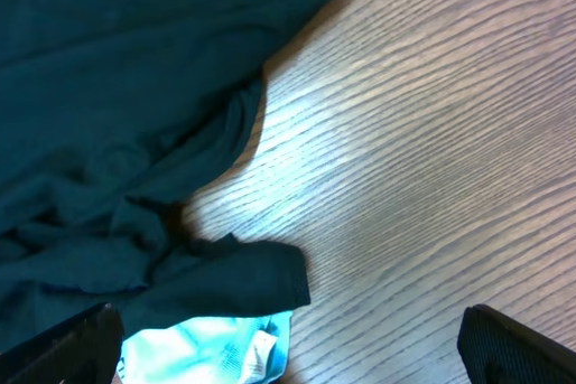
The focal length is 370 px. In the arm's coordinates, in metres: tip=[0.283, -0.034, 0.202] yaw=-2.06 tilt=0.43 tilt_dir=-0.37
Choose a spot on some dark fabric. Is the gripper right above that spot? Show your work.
Dark fabric: at (98, 100)
Going straight down, the gripper lands at: (305, 231)
Offset right in the image ≈ -0.174 m
Offset up in the image ≈ 0.109 m
Image right, in the arm's axes = (cos(yaw), sin(yaw)) = (cos(-2.06), sin(-2.06)) = (-0.470, -0.883)
Image up, in the arm's axes = (-sin(yaw), cos(yaw)) = (0.883, -0.470)
Move = offset right × image right + offset up × image up = -0.174 × (-0.470, -0.883) + 0.109 × (0.883, -0.470) = (0.178, 0.102) m
Goal = tip + move = (0.283, -0.034) + (0.178, 0.102) = (0.461, 0.068) m
Distance to move = √(0.178² + 0.102²) = 0.205 m
Lined up (within 0.02 m)? 0.205 ≥ 0.02, so no
